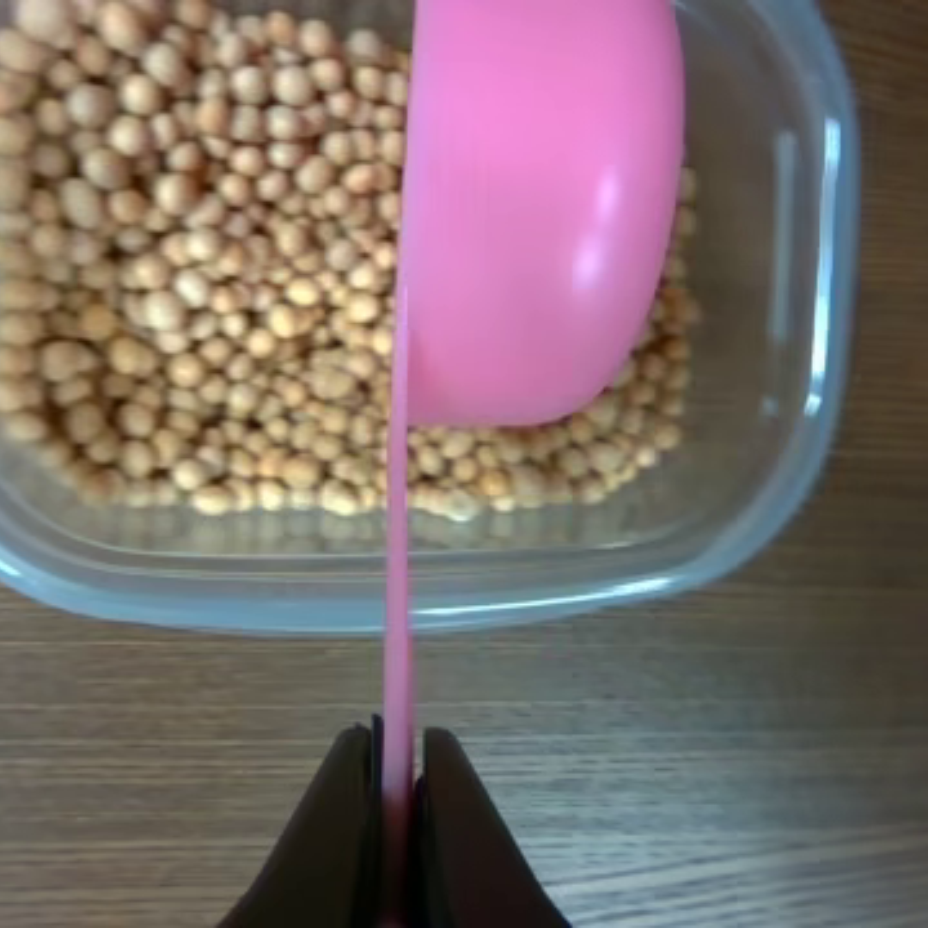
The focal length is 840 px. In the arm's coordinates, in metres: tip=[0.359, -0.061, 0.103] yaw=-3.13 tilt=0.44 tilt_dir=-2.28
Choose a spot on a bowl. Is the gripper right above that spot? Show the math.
Bowl: at (261, 570)
Spot straight below the gripper: (316, 647)
Error right in the picture ≈ -0.008 m
Error up in the picture ≈ 0.012 m
Picture right, in the arm's axes = (cos(yaw), sin(yaw)) = (cos(-3.13), sin(-3.13)) = (-1.000, -0.012)
Picture up, in the arm's axes = (-sin(yaw), cos(yaw)) = (0.012, -1.000)
Move = error right × picture right + error up × picture up = -0.008 × (-1.000, -0.012) + 0.012 × (0.012, -1.000) = (0.008, -0.012) m
Target = tip + move = (0.359, -0.061) + (0.008, -0.012) = (0.367, -0.073) m
Distance to move = √(0.008² + (-0.012)²) = 0.014 m
Lined up (within 0.02 m)? 0.014 < 0.02, so yes
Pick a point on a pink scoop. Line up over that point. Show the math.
Pink scoop: at (547, 76)
Spot straight below the gripper: (316, 647)
Error right in the picture ≈ 0.025 m
Error up in the picture ≈ 0.083 m
Picture right, in the arm's axes = (cos(yaw), sin(yaw)) = (cos(-3.13), sin(-3.13)) = (-1.000, -0.012)
Picture up, in the arm's axes = (-sin(yaw), cos(yaw)) = (0.012, -1.000)
Move = error right × picture right + error up × picture up = 0.025 × (-1.000, -0.012) + 0.083 × (0.012, -1.000) = (-0.024, -0.083) m
Target = tip + move = (0.359, -0.061) + (-0.024, -0.083) = (0.335, -0.144) m
Distance to move = √((-0.024)² + (-0.083)²) = 0.086 m
Lined up before the move (within 0.02 m)? 0.086 ≥ 0.02, so no
